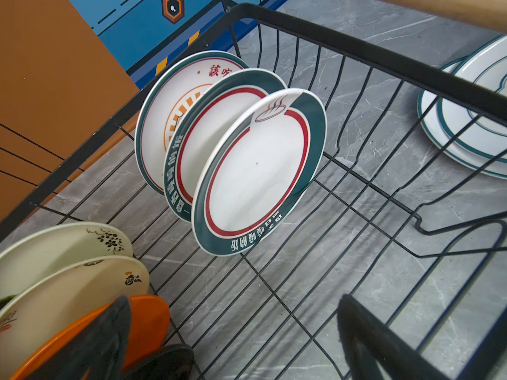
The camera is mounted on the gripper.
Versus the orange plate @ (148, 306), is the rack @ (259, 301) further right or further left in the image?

Right.

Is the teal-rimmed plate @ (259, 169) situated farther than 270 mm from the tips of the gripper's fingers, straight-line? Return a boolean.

False

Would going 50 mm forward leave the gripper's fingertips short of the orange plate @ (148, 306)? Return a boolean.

True

